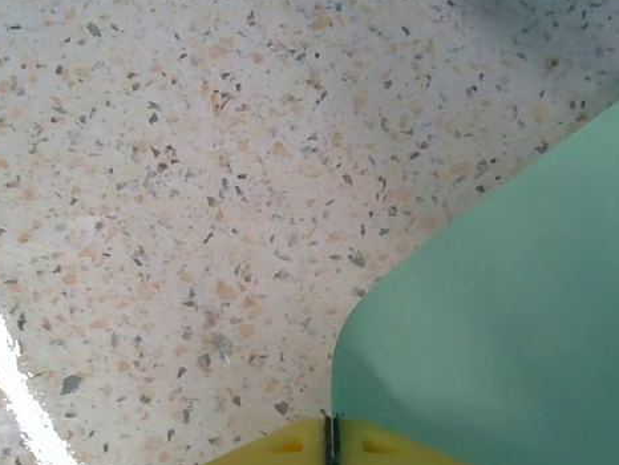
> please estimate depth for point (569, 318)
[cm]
Point (569, 318) sits about 12.6 centimetres away.
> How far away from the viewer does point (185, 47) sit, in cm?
Point (185, 47) sits about 13.9 centimetres away.
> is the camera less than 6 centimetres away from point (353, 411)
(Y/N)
N
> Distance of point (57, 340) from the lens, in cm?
That's 12.1 centimetres.
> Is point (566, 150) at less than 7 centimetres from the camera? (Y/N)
N
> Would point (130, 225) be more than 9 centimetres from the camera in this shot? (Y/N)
Y
